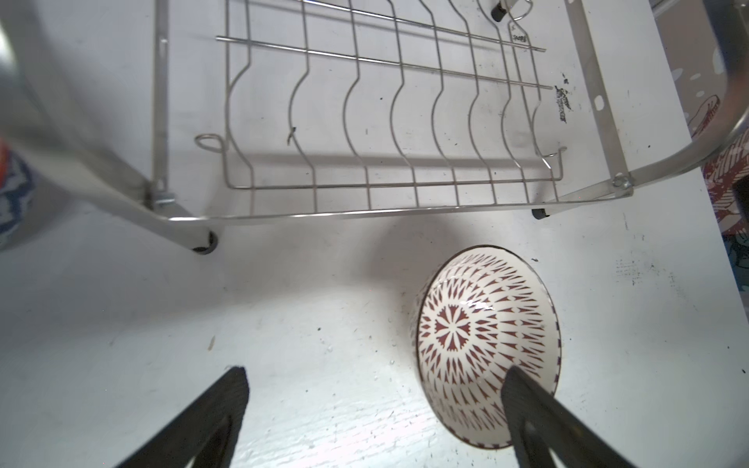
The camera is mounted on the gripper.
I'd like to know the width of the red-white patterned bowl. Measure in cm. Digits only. 10
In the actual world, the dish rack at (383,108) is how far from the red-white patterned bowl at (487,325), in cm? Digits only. 20
